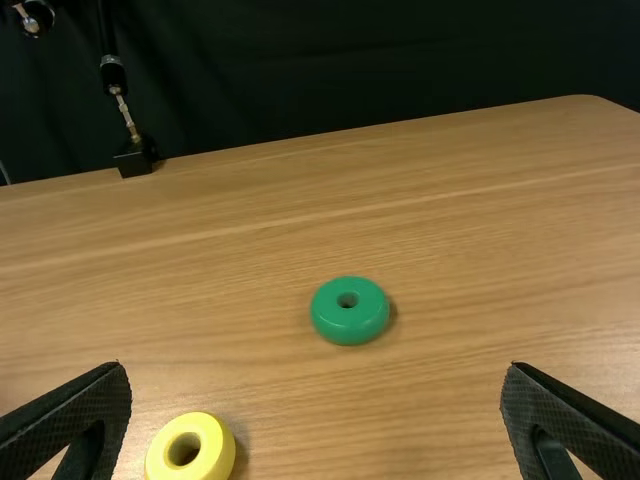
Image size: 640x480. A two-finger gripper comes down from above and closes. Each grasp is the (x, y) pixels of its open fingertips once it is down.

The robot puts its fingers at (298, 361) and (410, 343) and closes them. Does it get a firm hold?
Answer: No

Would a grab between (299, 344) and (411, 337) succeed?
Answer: No

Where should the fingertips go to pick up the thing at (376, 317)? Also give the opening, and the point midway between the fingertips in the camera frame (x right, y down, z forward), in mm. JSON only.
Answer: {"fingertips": [[299, 321], [402, 310]], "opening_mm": 78, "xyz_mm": [28, 56, 292]}

